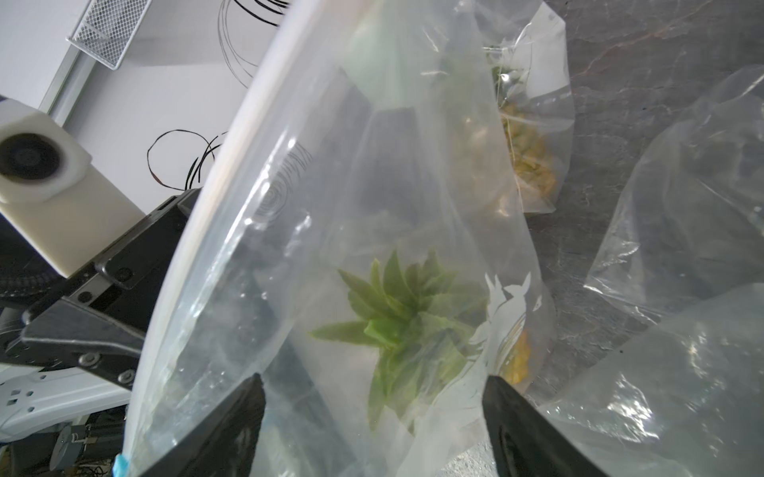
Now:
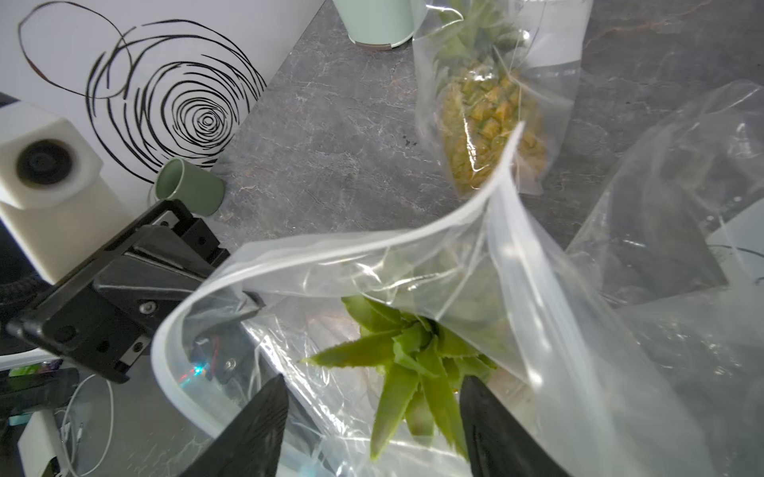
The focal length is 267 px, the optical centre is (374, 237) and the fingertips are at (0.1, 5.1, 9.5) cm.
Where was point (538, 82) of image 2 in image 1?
[532, 111]
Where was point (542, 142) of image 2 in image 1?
[545, 162]
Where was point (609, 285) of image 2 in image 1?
[654, 298]
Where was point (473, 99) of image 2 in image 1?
[470, 138]
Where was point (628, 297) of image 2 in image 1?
[674, 309]
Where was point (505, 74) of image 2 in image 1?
[494, 112]
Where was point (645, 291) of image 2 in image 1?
[695, 299]
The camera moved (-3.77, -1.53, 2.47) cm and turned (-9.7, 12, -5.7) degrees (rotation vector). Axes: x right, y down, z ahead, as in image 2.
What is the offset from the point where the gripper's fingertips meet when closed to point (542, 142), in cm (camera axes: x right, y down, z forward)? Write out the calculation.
In image 1: (545, 162)
Lens distortion: small
Corrected for the turn = (545, 162) rotated by (9.7, -12, 5.7) degrees = (490, 136)
Parallax in x = 490 − 542 = -52 px
Pixels from centre = 490 − 374 = 116 px
Depth = (focal length × move right − pixels from centre × move ahead) ÷ parallax = (267 × (-3.77) − 116 × 2.47) ÷ (-52) = (-1006.59 − 286.52) ÷ (-52) = -1293.11 ÷ (-52) = 24.9 cm
Right of the camera ≈ 15.7 cm
Down from the camera ≈ -8.3 cm
Offset = (right, down, depth) − fingertips = (15.7, -8.3, 24.9) − (0.1, 5.1, 9.5) = (15.6, -13.4, 15.4) cm
Between the fingers? no
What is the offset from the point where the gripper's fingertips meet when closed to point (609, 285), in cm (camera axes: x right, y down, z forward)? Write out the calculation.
In image 1: (654, 298)
Lens distortion: small
Corrected for the turn = (654, 298) rotated by (9.7, -12, 5.7) degrees = (547, 266)
Parallax in x = 547 − 609 = -62 px
Pixels from centre = 547 − 374 = 173 px
Depth = (focal length × move right − pixels from centre × move ahead) ÷ parallax = (267 × (-3.77) − 173 × 2.47) ÷ (-62) = (-1006.59 − 427.31) ÷ (-62) = -1433.9 ÷ (-62) = 23.1 cm
Right of the camera ≈ 20.5 cm
Down from the camera ≈ 3.9 cm
Offset = (right, down, depth) − fingertips = (20.5, 3.9, 23.1) − (0.1, 5.1, 9.5) = (20.4, -1.2, 13.6) cm
Between the fingers? no
